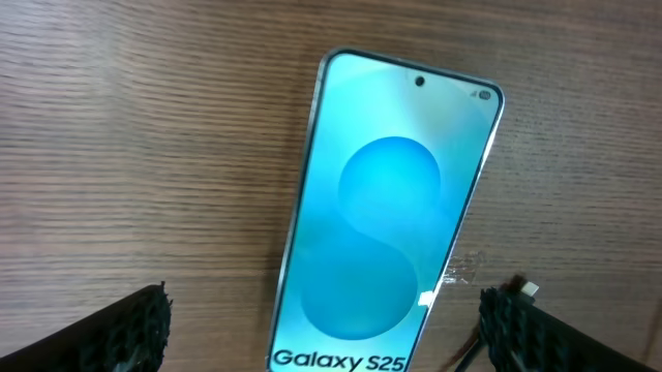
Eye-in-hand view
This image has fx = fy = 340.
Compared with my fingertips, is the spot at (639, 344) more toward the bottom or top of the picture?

Bottom.

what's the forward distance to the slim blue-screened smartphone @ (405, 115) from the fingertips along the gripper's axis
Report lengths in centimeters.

5.2 centimeters.

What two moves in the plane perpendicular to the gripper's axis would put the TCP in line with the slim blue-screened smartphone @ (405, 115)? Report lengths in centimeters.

2.8 centimeters to the right, 4.2 centimeters up.

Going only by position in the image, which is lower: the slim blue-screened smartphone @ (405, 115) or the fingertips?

The fingertips.

